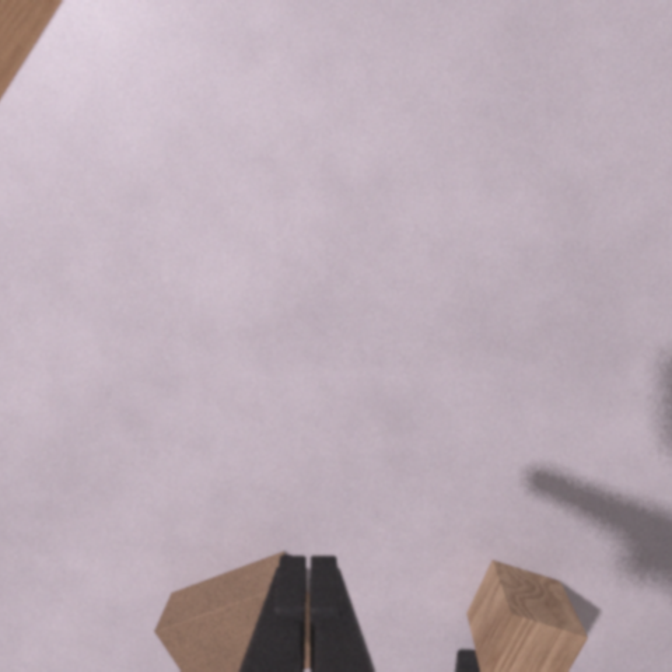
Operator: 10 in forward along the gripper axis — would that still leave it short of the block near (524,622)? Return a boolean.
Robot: False
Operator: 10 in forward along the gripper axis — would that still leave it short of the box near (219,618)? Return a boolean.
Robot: False
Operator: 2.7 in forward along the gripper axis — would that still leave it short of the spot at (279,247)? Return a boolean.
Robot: True
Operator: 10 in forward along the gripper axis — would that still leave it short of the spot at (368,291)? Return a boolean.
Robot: False
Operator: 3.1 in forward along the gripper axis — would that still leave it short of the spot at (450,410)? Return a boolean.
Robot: True
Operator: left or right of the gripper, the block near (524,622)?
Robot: right
